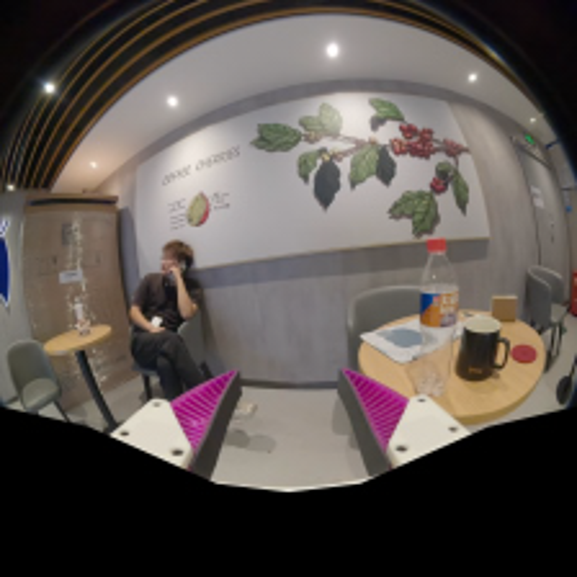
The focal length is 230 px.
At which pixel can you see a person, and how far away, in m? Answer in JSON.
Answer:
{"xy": [171, 315], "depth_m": 1.420}

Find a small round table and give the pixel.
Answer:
(78, 338)

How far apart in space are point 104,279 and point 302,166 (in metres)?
2.003

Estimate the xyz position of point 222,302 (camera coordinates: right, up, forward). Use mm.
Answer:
(-507, -117, 1682)

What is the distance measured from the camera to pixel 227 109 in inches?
54.17

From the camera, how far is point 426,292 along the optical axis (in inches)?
10.92

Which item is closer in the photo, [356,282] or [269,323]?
[356,282]

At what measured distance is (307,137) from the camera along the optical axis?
4.266ft

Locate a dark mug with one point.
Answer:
(480, 346)

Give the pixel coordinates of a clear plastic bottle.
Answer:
(439,279)

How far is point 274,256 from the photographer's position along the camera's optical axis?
1488 millimetres

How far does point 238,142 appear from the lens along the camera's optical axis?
4.617 feet

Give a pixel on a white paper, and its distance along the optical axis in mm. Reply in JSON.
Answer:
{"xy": [405, 341], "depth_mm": 505}

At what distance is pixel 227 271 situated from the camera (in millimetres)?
1629

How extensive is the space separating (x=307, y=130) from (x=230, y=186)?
2.268ft

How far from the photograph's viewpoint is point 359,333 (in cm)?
105.3

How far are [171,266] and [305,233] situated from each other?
97.3 centimetres

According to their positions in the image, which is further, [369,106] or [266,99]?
[266,99]

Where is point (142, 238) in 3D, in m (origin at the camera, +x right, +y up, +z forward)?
(-1.345, 0.454, 1.725)

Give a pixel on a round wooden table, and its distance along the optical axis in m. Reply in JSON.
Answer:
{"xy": [459, 390], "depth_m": 0.260}

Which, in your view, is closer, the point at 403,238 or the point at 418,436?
the point at 418,436

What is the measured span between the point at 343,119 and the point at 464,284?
4.752 ft

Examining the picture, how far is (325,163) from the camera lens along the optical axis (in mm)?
1310
